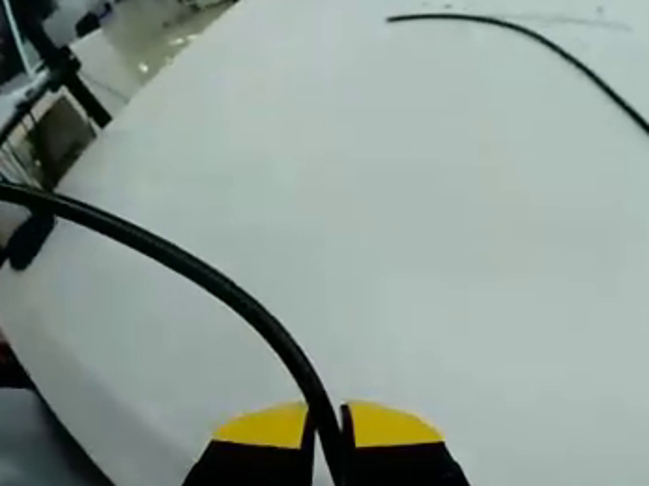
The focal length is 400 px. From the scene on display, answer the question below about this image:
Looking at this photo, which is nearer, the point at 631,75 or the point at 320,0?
the point at 631,75

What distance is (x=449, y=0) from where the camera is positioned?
0.442 m

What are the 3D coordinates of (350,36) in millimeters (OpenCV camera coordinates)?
(35, -265, 460)

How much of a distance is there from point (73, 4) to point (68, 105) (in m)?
3.997

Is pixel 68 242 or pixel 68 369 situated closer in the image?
pixel 68 369

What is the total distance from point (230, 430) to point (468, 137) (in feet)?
0.906

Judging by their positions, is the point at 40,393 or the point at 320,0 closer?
the point at 40,393

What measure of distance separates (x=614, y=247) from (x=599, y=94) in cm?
16.0

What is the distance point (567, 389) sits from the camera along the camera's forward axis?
0.166 metres

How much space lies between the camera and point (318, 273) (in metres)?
0.264

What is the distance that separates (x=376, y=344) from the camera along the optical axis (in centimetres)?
22.1

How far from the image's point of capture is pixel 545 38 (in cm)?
32.7

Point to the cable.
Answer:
(201, 283)

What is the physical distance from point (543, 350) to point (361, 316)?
4.26 inches

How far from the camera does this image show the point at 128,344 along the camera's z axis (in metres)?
0.282

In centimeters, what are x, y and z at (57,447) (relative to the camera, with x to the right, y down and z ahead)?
(-21.8, 17.6, 24.1)

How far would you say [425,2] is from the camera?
18.01 inches

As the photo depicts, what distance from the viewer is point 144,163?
17.49 inches
